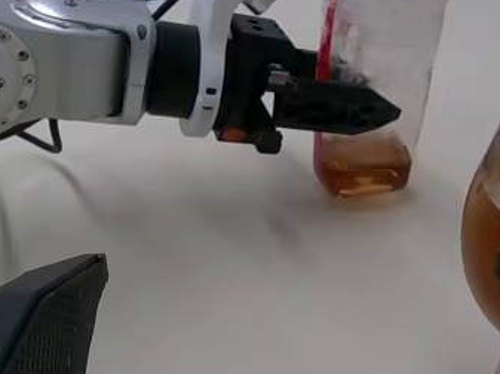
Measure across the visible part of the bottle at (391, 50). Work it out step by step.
True size ≈ 6.4 cm
Endpoints: (322, 37), (433, 58)
Size in the image = √((433 − 322)² + (58 − 37)²) = 113 px
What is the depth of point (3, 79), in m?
0.26
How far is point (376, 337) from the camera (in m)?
0.27
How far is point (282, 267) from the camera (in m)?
0.30
